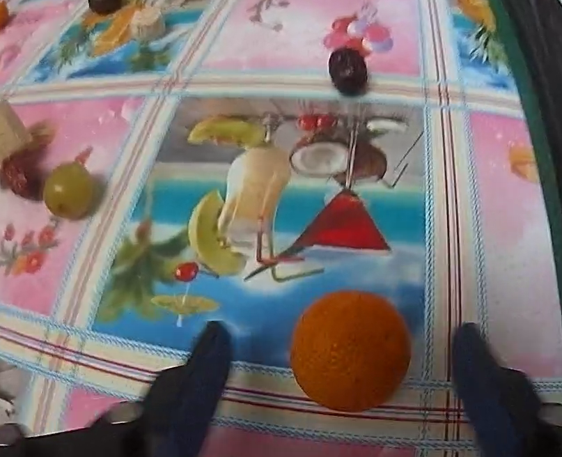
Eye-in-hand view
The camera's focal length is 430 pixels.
Operator: Compare pixel (334, 348) with pixel (122, 128): which one is closer to the camera?
Robot: pixel (334, 348)
Operator: Camera distance of pixel (79, 1) in inches?
Robot: 12.6
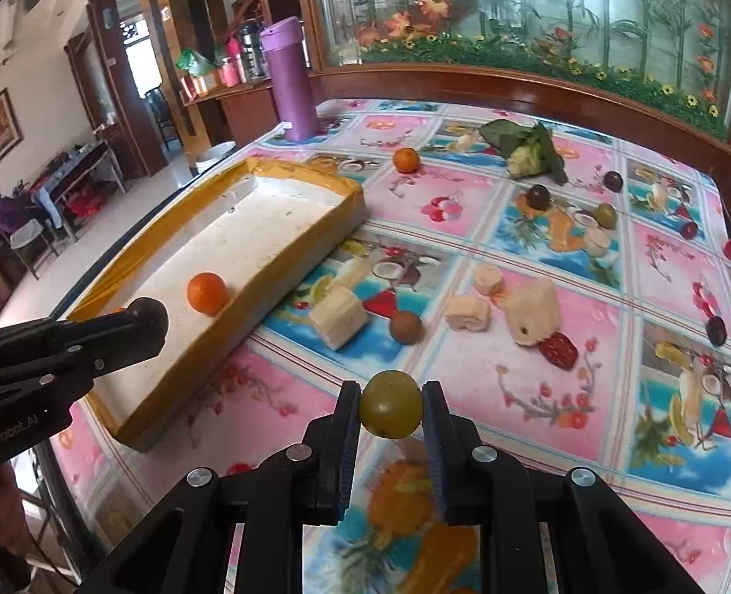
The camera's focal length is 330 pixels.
Operator: Compare pixel (234, 225) with pixel (159, 169): which one is closer to the camera?
Robot: pixel (234, 225)
Operator: Camera distance of pixel (523, 336) in inches?
Robot: 7.3
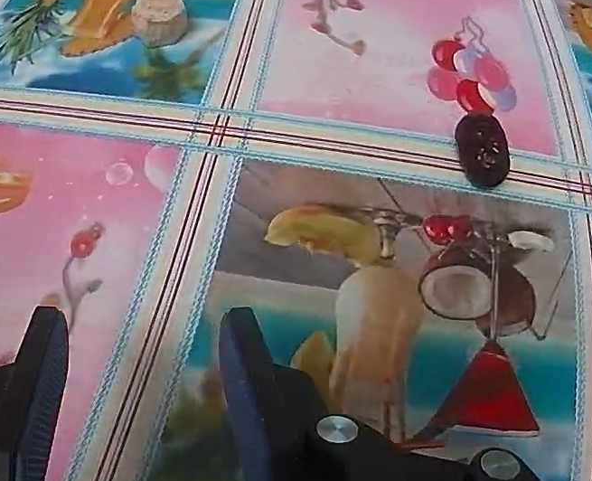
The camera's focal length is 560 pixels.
Operator: Compare pixel (381, 193) with pixel (464, 369): which one is closer to the camera?
Robot: pixel (464, 369)
Operator: Camera distance of pixel (505, 323) in inches?
Robot: 6.6
